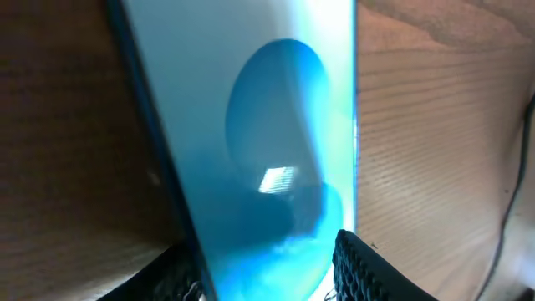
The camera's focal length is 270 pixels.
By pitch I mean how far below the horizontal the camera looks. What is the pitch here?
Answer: 54°
